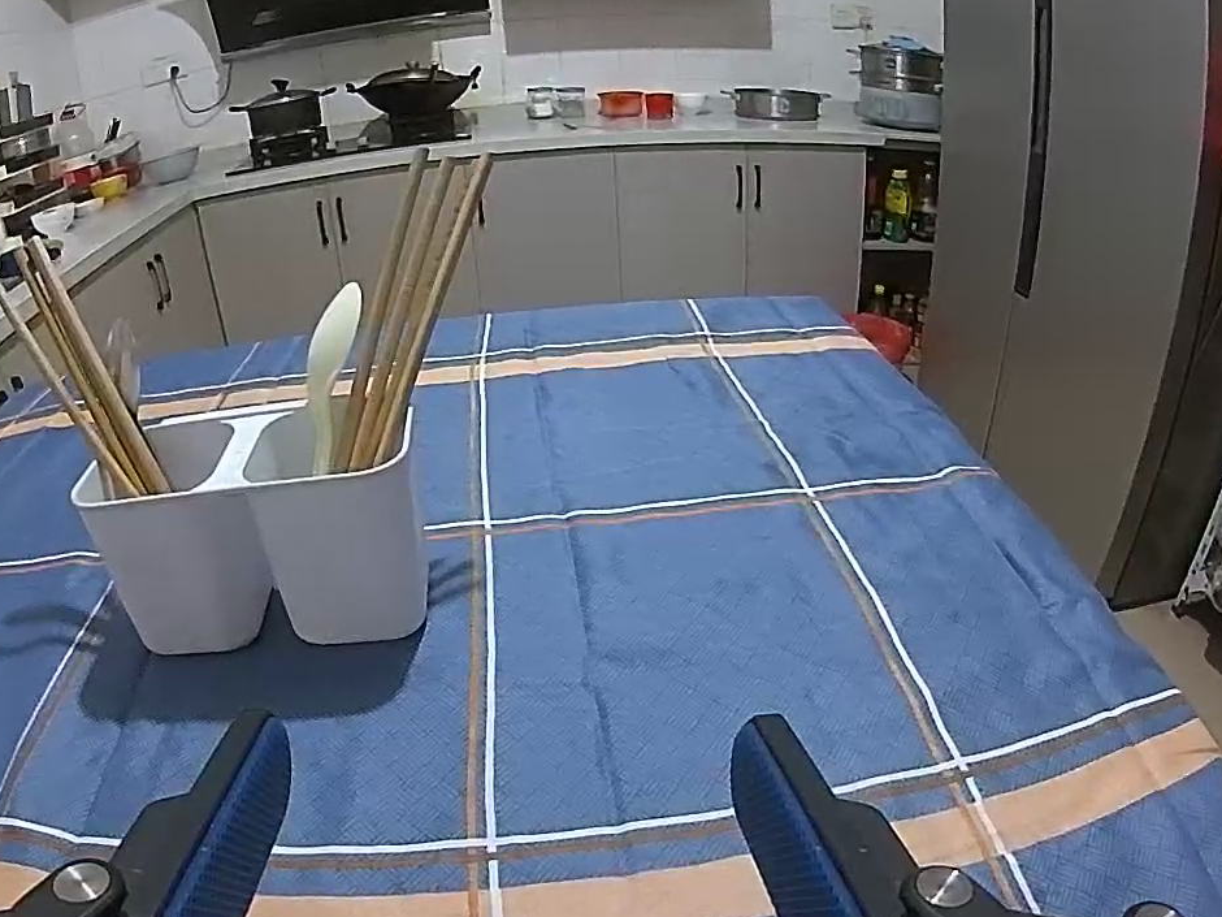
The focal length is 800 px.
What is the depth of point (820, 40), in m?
2.279
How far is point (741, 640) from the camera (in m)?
0.341
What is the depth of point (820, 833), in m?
0.084
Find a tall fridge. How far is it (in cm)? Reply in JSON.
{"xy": [1140, 357], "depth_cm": 109.3}
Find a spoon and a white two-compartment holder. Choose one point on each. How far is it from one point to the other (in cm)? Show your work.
Spoon: pixel (330, 344), depth ≈ 35.1 cm
White two-compartment holder: pixel (245, 520), depth ≈ 31.7 cm
Gap across the image ≈ 8.5 cm
Depth gap = 35.1 − 31.7 = 3.4 cm
Distance = √(gap across the image² + depth gap²) = √(8.5² + 3.4²) = 9.2 cm
